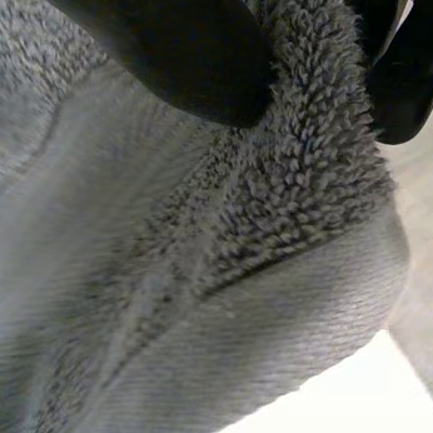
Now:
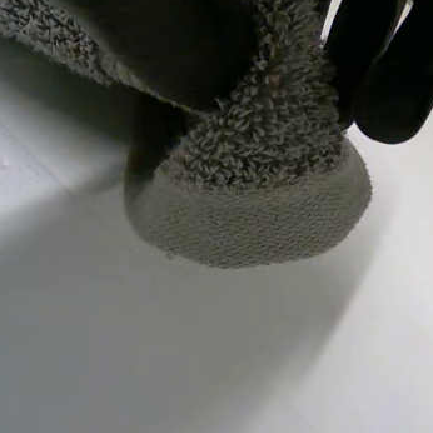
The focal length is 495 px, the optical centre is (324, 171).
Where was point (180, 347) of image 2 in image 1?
out of view
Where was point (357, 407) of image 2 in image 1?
out of view
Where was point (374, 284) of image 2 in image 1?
out of view
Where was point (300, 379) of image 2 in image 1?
out of view
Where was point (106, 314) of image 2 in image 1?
out of view
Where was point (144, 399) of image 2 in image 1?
out of view
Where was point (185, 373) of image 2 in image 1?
out of view
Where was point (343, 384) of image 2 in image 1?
out of view
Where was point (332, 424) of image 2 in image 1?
out of view
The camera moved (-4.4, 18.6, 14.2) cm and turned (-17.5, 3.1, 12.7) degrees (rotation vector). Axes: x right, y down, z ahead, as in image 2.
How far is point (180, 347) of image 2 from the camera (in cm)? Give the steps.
Same point in image 1: out of view, so can't triangulate
Estimated depth ≈ 14.1 cm
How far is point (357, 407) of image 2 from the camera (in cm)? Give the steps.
Same point in image 1: out of view, so can't triangulate
Estimated depth ≈ 16.6 cm
